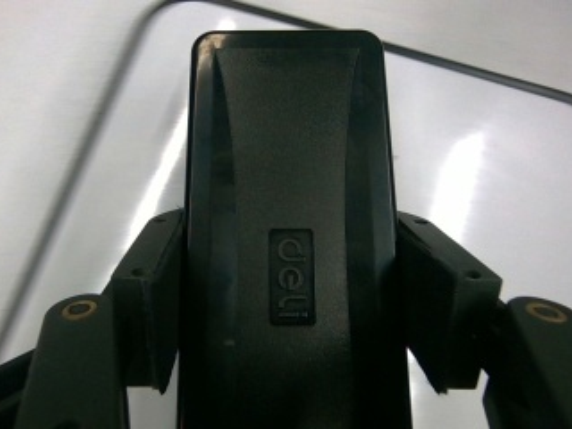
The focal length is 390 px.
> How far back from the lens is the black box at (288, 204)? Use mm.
83
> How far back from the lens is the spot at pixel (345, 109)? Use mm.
87
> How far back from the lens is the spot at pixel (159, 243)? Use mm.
76
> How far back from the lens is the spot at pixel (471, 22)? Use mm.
141
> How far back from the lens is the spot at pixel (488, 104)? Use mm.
131
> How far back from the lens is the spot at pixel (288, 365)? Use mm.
76
